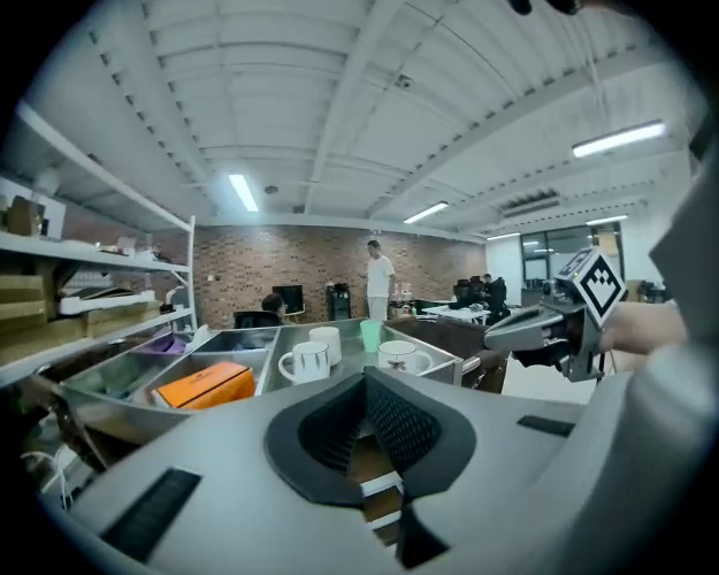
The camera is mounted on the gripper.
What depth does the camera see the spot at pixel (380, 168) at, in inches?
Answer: 87.0in
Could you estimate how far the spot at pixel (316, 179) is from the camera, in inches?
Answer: 87.8in
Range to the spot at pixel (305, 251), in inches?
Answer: 137.2in
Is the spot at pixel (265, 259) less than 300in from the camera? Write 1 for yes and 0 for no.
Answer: 1
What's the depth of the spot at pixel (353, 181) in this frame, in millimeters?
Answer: 2605mm
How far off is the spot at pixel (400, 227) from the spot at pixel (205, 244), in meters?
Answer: 4.522m
